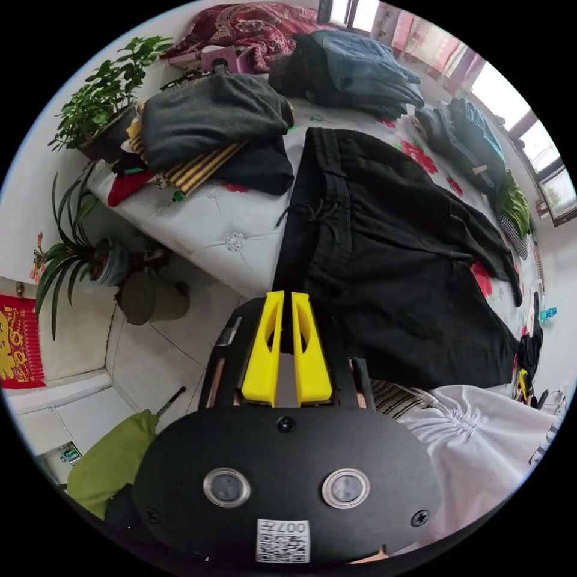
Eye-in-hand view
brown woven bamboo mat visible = nope
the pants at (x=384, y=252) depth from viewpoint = 29cm
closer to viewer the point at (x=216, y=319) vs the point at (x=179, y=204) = the point at (x=179, y=204)
